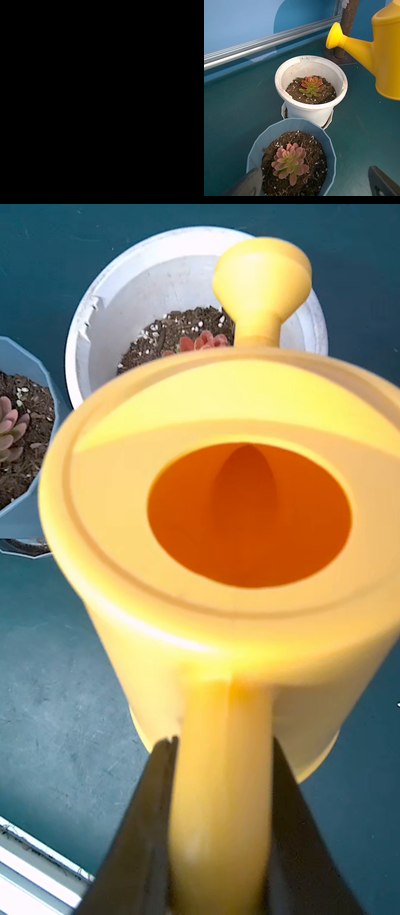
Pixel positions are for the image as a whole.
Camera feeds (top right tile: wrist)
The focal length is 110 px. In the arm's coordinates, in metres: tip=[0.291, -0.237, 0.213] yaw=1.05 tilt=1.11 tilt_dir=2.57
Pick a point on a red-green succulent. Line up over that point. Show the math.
Red-green succulent: pixel (311, 86)
Where the gripper would land: (307, 183)
Error right in the image ≈ 0.000 m
Error up in the image ≈ 0.180 m
Image right, in the arm's axes = (cos(yaw), sin(yaw)) = (cos(1.05), sin(1.05)) = (0.498, 0.867)
Image up, in the arm's axes = (-sin(yaw), cos(yaw)) = (-0.867, 0.498)
Move = error right × image right + error up × image up = 0.000 × (0.498, 0.867) + 0.180 × (-0.867, 0.498) = (-0.156, 0.090) m
Goal = tip + move = (0.291, -0.237) + (-0.156, 0.090) = (0.135, -0.147) m
Length of the move = √((-0.156)² + 0.090²) = 0.180 m
Lined up before moving (within 0.02 m)? 0.180 ≥ 0.02, so no
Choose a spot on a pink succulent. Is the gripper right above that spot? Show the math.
Pink succulent: pixel (290, 161)
Where the gripper would land: (307, 183)
Error right in the image ≈ -0.034 m
Error up in the image ≈ 0.023 m
Image right, in the arm's axes = (cos(yaw), sin(yaw)) = (cos(1.05), sin(1.05)) = (0.498, 0.867)
Image up, in the arm's axes = (-sin(yaw), cos(yaw)) = (-0.867, 0.498)
Move = error right × image right + error up × image up = -0.034 × (0.498, 0.867) + 0.023 × (-0.867, 0.498) = (-0.037, -0.018) m
Goal = tip + move = (0.291, -0.237) + (-0.037, -0.018) = (0.254, -0.255) m
Length of the move = √((-0.037)² + (-0.018)²) = 0.041 m
Lined up (within 0.02 m)? 0.041 ≥ 0.02, so no
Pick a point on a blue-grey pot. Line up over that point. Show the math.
Blue-grey pot: pixel (269, 134)
Where the gripper would land: (307, 183)
Error right in the image ≈ -0.076 m
Error up in the image ≈ 0.064 m
Image right, in the arm's axes = (cos(yaw), sin(yaw)) = (cos(1.05), sin(1.05)) = (0.498, 0.867)
Image up, in the arm's axes = (-sin(yaw), cos(yaw)) = (-0.867, 0.498)
Move = error right × image right + error up × image up = -0.076 × (0.498, 0.867) + 0.064 × (-0.867, 0.498) = (-0.093, -0.034) m
Goal = tip + move = (0.291, -0.237) + (-0.093, -0.034) = (0.198, -0.271) m
Length of the move = √((-0.093)² + (-0.034)²) = 0.099 m
Lined up before moving (within 0.02 m)? 0.099 ≥ 0.02, so no
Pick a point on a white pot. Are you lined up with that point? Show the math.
White pot: pixel (309, 112)
Where the gripper would land: (307, 183)
Error right in the image ≈ -0.003 m
Error up in the image ≈ 0.103 m
Image right, in the arm's axes = (cos(yaw), sin(yaw)) = (cos(1.05), sin(1.05)) = (0.498, 0.867)
Image up, in the arm's axes = (-sin(yaw), cos(yaw)) = (-0.867, 0.498)
Move = error right × image right + error up × image up = -0.003 × (0.498, 0.867) + 0.103 × (-0.867, 0.498) = (-0.091, 0.049) m
Goal = tip + move = (0.291, -0.237) + (-0.091, 0.049) = (0.200, -0.188) m
Length of the move = √((-0.091)² + 0.049²) = 0.103 m
Lined up (within 0.02 m)? 0.103 ≥ 0.02, so no
